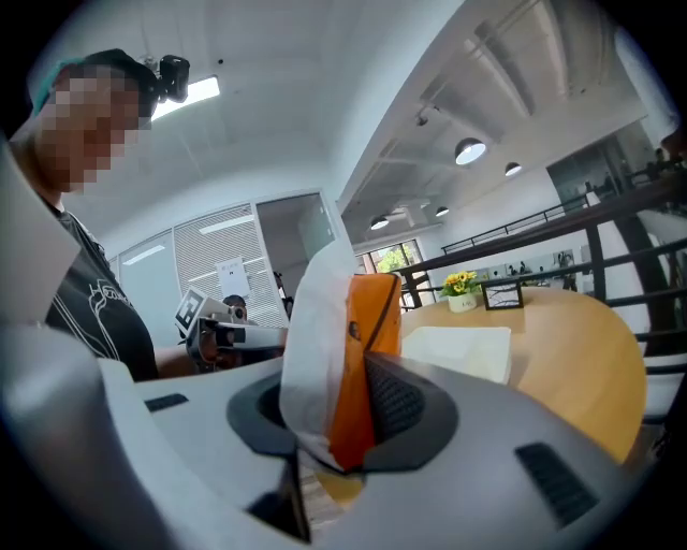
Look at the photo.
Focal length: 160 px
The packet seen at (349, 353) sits 0.10 metres from the camera.
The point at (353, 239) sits 4.25 metres from the camera.
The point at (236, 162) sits 1.62 metres from the camera.
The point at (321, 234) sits 2.16 metres from the camera.
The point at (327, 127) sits 1.69 metres from the camera.
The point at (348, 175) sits 1.58 metres from the camera.
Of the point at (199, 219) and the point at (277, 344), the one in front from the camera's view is the point at (277, 344).
